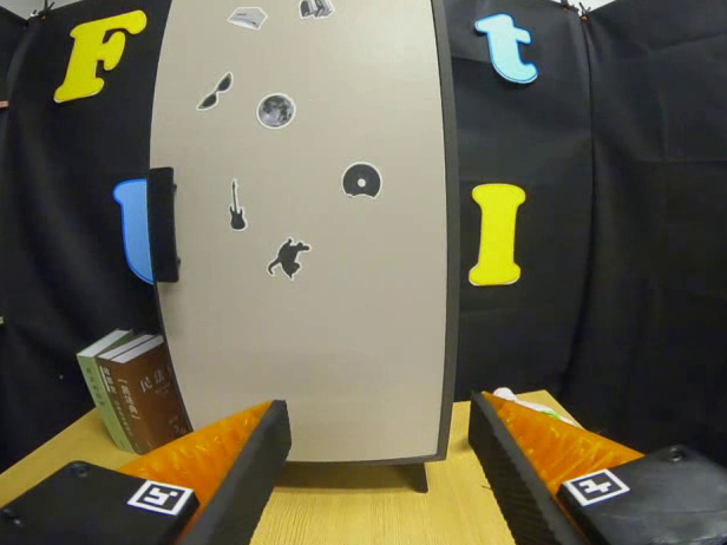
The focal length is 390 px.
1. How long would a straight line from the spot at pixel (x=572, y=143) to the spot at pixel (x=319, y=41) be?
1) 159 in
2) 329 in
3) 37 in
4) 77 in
3
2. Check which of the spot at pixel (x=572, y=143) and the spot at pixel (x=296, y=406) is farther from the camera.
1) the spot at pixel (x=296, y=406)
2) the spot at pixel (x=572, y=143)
2
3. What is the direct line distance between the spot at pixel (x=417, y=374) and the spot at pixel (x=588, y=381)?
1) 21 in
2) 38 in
2
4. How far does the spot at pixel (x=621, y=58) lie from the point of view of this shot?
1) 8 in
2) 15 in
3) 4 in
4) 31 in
4
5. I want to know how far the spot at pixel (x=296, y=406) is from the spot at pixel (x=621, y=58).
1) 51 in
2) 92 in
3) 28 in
1
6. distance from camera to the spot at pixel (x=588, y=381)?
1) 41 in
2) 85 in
1
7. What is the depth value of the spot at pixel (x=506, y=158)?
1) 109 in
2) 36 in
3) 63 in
2
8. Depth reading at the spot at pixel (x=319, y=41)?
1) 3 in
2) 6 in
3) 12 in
3
